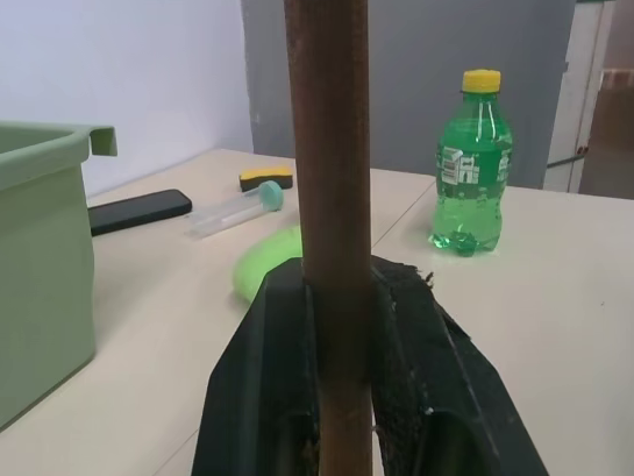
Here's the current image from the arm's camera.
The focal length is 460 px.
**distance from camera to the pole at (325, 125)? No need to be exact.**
0.07 m.

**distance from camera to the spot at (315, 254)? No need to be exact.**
0.08 m.

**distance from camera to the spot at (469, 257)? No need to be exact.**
0.42 m.

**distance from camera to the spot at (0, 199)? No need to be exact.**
0.22 m.

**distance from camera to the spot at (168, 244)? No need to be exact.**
0.46 m.

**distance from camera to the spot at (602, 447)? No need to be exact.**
0.24 m.

